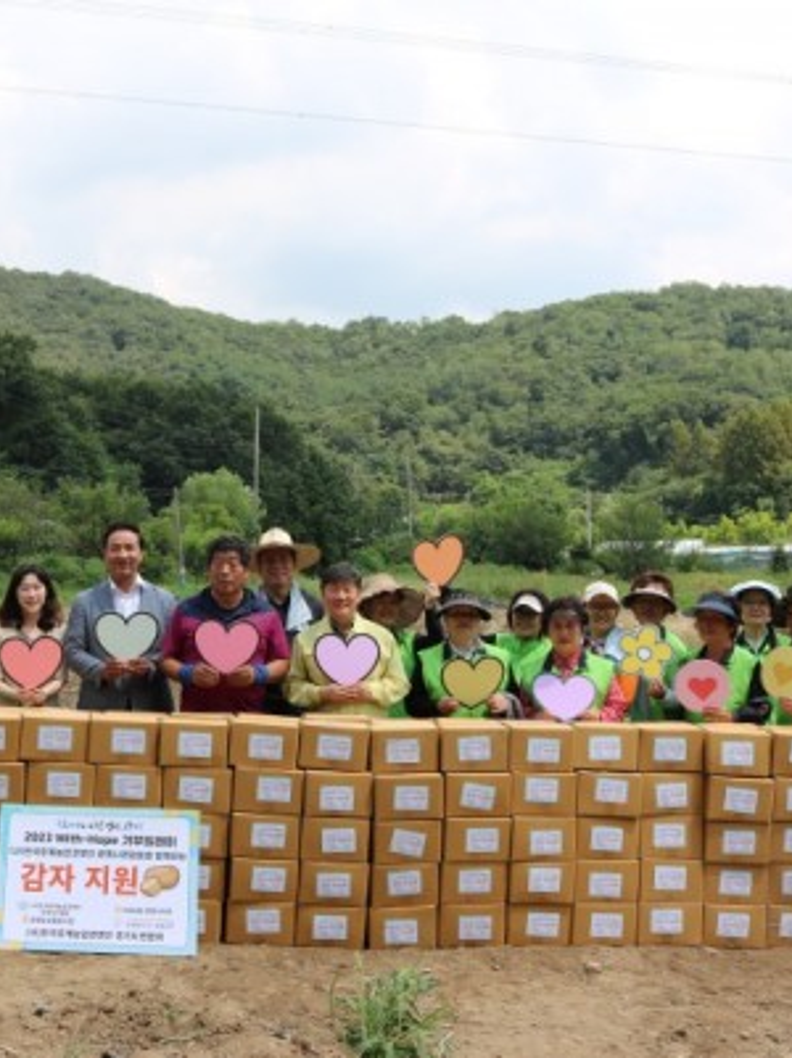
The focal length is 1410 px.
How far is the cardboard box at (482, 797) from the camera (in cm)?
552.0
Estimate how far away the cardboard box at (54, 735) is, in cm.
544.9
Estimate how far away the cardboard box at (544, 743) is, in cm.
554.7
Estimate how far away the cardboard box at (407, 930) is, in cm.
554.7
